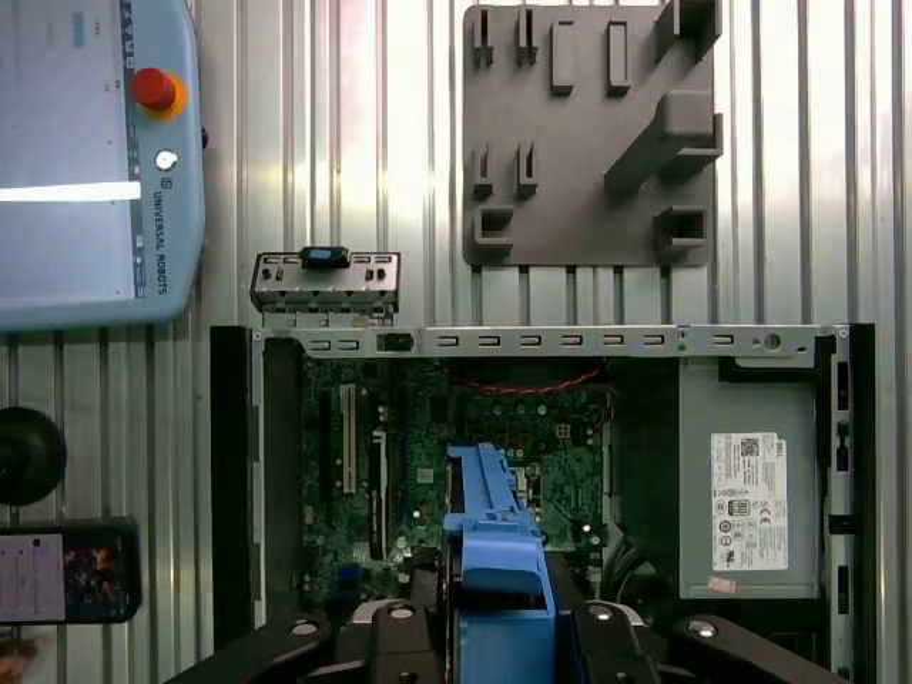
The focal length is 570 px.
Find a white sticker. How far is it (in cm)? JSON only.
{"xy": [748, 459], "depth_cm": 31.4}
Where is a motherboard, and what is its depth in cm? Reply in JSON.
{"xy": [352, 463], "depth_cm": 44.6}
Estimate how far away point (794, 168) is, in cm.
47.4
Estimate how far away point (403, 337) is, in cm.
30.0
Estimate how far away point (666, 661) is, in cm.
10.5
